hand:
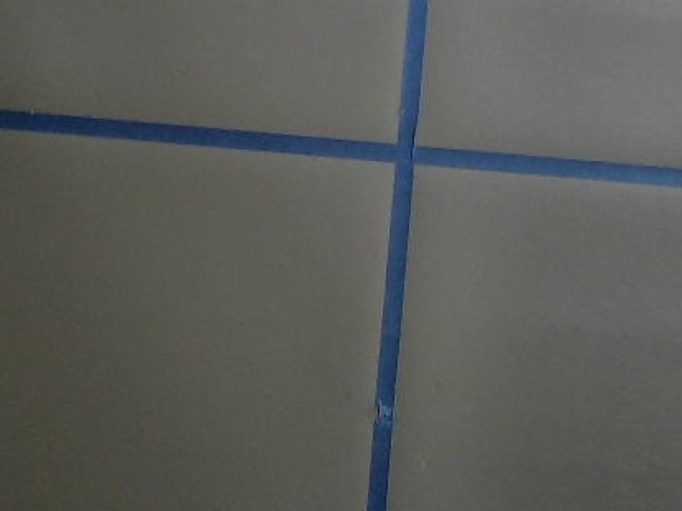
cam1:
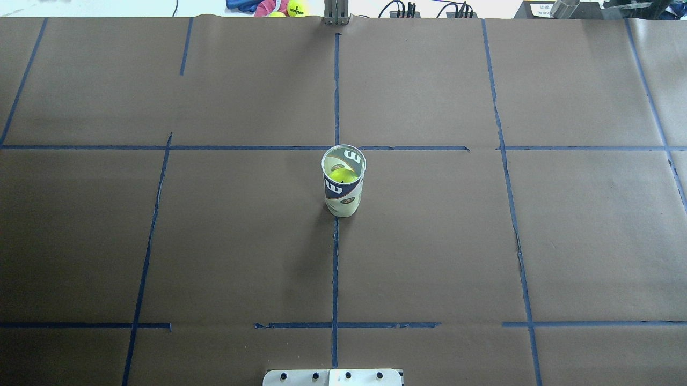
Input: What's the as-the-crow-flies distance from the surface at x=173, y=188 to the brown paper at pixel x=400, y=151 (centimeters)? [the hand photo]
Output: 11.6 cm or so.
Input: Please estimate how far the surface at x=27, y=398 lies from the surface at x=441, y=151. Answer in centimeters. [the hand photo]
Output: I'd say 24.4 cm.
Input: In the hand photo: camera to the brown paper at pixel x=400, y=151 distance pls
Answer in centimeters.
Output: Its depth is about 38.8 cm.
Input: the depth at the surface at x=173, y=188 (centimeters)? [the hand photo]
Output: About 38.9 cm from the camera.
